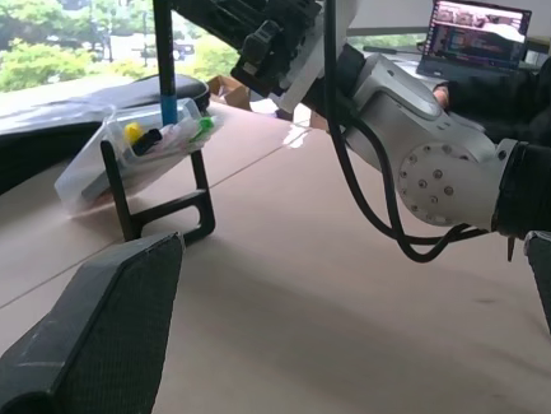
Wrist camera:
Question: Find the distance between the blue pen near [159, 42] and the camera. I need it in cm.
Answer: Around 31 cm.

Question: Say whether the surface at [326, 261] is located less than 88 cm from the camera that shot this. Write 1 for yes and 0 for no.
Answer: 1

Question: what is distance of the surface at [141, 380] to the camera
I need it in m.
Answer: Roughly 0.08 m from the viewpoint.

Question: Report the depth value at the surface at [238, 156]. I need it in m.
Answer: Somewhere near 0.59 m.

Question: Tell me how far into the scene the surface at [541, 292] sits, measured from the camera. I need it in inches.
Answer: Roughly 4 in from the viewpoint.

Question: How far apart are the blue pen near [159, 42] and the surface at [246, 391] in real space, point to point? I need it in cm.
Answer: That's roughly 21 cm.

